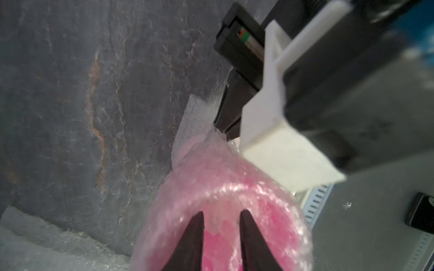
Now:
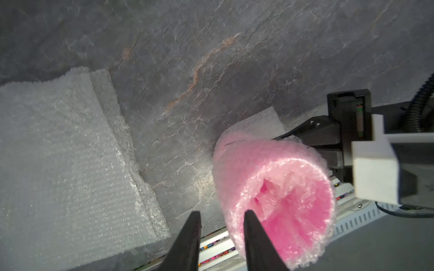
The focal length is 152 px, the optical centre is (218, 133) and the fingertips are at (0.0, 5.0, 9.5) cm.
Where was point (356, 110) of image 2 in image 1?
[243, 40]
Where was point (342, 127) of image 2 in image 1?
[243, 73]
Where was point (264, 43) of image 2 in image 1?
[131, 37]
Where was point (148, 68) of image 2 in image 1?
[46, 168]
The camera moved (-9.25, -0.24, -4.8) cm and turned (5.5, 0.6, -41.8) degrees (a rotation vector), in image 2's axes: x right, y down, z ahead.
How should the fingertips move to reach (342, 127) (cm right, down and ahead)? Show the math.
In image 1: (243, 73)
Lens distortion: small
Without the rotation = (243, 73) rotated by (-5.5, -0.6, 41.8) degrees = (269, 118)
Disparity in x = 269 - 342 = -73 px
Pixels from centre = 269 - 218 = 51 px
Depth = (focal length * move right - pixels from centre * move ahead) / disparity = (152 * (-9.25) - 51 * (-4.8)) / (-73) = (-1406 - (-244.8)) / (-73) = -1161.2 / (-73) = 15.9 cm
Right of the camera = (x - centre x) * depth / focal length = (342 - 218) * 15.9 / 152 = 13.0 cm
Down from the camera = (y - centre y) * depth / focal length = (127 - 133) * 15.9 / 152 = -0.6 cm
From the fingertips = (right, down, depth) - fingertips = (13.0, -0.6, 15.9) - (0.0, 5.0, 9.5) = (13.0, -5.6, 6.4) cm
Is that point where the fingertips would close? no
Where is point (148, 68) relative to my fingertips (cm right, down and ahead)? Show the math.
In image 1: (46, 168)
Lens distortion: small
Without the rotation = (46, 168) rotated by (-5.5, -0.6, 41.8) degrees = (60, 57)
Disparity in x = 60 - 148 = -88 px
Pixels from centre = 60 - 218 = -158 px
Depth = (focal length * move right - pixels from centre * move ahead) / disparity = (152 * (-9.25) - (-158) * (-4.8)) / (-88) = (-1406 - 758.4) / (-88) = -2164.4 / (-88) = 24.6 cm
Right of the camera: about -11.3 cm
Down from the camera: about -10.0 cm
From the fingertips = (right, down, depth) - fingertips = (-11.3, -10.0, 24.6) - (0.0, 5.0, 9.5) = (-11.3, -15.0, 15.1) cm
Is that point where the fingertips would close? no
